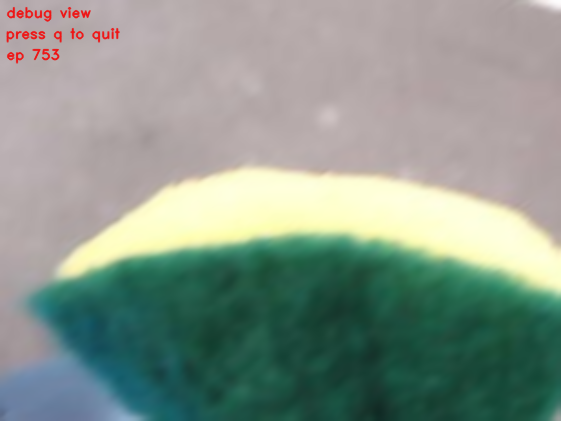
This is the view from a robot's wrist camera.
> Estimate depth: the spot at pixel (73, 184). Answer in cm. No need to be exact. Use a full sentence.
The spot at pixel (73, 184) is at a depth of 65 centimetres.
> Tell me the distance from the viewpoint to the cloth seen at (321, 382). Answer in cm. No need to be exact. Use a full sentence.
The cloth seen at (321, 382) is at a depth of 10 centimetres.
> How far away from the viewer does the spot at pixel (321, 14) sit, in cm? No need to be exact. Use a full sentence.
The camera is separated from the spot at pixel (321, 14) by 78 centimetres.
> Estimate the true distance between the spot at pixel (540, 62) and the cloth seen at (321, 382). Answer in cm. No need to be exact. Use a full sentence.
The distance of the spot at pixel (540, 62) from the cloth seen at (321, 382) is about 66 centimetres.
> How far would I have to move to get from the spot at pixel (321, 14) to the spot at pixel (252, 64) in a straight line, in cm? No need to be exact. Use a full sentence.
Between the spot at pixel (321, 14) and the spot at pixel (252, 64), the distance is 8 centimetres.
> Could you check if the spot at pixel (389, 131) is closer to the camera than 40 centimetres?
Nope.
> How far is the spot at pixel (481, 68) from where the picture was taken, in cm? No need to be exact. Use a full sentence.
Along the camera's viewing axis, the spot at pixel (481, 68) is 71 centimetres out.
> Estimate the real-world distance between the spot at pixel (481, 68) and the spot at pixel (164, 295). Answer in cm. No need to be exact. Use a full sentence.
As the crow flies, the spot at pixel (481, 68) to the spot at pixel (164, 295) is 65 centimetres.
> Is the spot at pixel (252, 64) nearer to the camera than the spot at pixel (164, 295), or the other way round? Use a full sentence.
Of the spot at pixel (164, 295) and the spot at pixel (252, 64), nearest the camera position is the spot at pixel (164, 295).
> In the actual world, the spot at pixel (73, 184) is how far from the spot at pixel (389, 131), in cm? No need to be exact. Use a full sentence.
Going straight from the spot at pixel (73, 184) to the spot at pixel (389, 131) covers 21 centimetres.
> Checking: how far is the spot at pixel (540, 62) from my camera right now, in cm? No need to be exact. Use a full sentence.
The camera is separated from the spot at pixel (540, 62) by 72 centimetres.
